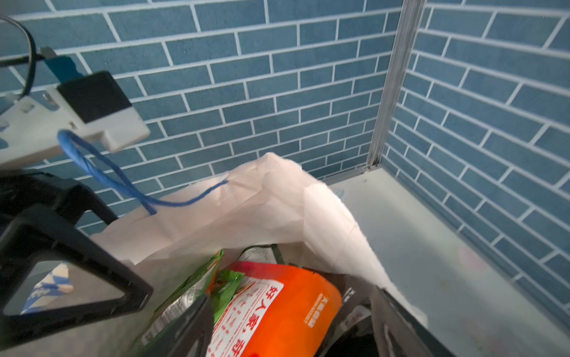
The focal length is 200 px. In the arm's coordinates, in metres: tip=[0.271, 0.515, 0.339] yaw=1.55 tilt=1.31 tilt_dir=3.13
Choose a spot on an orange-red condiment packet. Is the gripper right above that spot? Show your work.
Orange-red condiment packet: pixel (278, 318)
Spot straight below the gripper: below the picture
Gap right in the picture ≈ -0.011 m
Gap up in the picture ≈ 0.021 m
Picture right, in the arm's axes = (cos(yaw), sin(yaw)) = (cos(1.55), sin(1.55)) = (0.021, 1.000)
Picture up, in the arm's axes = (-sin(yaw), cos(yaw)) = (-1.000, 0.021)
Move = gap right × picture right + gap up × picture up = -0.011 × (0.021, 1.000) + 0.021 × (-1.000, 0.021) = (-0.021, -0.011) m
Goal = tip + move = (0.271, 0.515) + (-0.021, -0.011) = (0.250, 0.504) m
Distance to move = √((-0.021)² + (-0.011)²) = 0.024 m
Lined up (within 0.02 m)? 0.024 ≥ 0.02, so no
